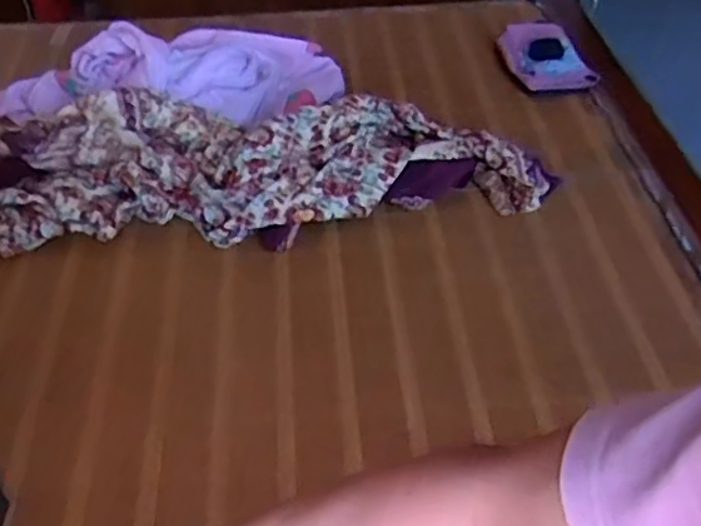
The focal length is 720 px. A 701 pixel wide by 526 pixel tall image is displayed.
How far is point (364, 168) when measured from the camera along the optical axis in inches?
58.07

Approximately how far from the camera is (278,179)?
1469 mm

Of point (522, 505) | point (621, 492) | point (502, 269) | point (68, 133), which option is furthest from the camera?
point (68, 133)

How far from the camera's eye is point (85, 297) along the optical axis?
1.421 metres

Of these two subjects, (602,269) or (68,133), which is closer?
(602,269)

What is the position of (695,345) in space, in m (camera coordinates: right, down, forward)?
(0.617, 0.147, 1.311)

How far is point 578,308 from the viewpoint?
1.368 m

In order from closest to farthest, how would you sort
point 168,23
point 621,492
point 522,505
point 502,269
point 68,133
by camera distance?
1. point 621,492
2. point 522,505
3. point 502,269
4. point 68,133
5. point 168,23

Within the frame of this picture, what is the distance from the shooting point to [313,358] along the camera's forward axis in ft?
4.385

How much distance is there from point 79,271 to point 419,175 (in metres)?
0.723

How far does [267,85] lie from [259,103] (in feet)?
0.174

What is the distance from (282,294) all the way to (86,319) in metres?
0.395

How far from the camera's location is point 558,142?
1.677m

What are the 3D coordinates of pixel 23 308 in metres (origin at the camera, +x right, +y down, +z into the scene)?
(-0.647, 0.090, 1.391)

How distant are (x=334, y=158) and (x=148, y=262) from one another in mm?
438

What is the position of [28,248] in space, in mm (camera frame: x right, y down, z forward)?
(-653, -29, 1427)

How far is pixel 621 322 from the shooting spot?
4.435ft

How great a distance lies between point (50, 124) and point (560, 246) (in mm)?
1131

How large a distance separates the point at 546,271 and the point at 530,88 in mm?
564

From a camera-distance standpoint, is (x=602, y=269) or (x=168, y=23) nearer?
(x=602, y=269)

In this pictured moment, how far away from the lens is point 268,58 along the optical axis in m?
1.842

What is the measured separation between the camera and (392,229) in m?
1.438

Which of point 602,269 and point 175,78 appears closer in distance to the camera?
point 602,269
